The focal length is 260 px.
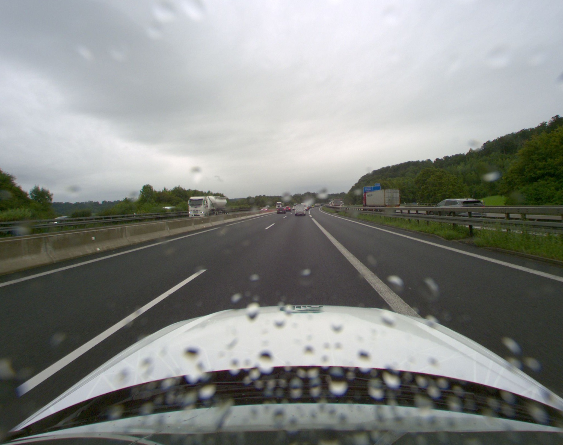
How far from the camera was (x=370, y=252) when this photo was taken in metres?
8.41

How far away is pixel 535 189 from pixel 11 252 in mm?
38511

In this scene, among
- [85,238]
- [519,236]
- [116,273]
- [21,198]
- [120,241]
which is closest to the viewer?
[116,273]

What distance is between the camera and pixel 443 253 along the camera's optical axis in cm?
787

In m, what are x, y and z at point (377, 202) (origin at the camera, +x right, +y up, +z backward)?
(16.79, 3.54, -44.85)

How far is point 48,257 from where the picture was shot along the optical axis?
27.0 feet

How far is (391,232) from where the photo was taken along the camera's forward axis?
14.6 metres

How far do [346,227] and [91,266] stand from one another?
46.8ft

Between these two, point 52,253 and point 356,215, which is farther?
point 356,215

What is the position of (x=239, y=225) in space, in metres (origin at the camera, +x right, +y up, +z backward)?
(-3.55, -0.21, -23.04)

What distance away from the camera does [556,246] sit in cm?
655

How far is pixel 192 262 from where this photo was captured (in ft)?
25.4

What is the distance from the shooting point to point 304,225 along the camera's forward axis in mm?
21527

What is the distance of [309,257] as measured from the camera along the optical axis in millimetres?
7974

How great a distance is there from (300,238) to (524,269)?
8.19 m

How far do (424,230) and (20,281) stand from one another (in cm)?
1520

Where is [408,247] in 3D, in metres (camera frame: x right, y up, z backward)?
(4.56, -0.87, -9.26)

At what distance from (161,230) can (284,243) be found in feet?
24.5

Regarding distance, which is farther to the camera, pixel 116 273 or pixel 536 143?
pixel 536 143

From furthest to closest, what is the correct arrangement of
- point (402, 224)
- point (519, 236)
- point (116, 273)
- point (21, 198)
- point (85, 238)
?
1. point (21, 198)
2. point (402, 224)
3. point (85, 238)
4. point (519, 236)
5. point (116, 273)

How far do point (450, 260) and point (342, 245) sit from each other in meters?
3.76

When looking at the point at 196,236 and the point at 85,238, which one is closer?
the point at 85,238

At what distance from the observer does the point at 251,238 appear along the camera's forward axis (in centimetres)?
1310
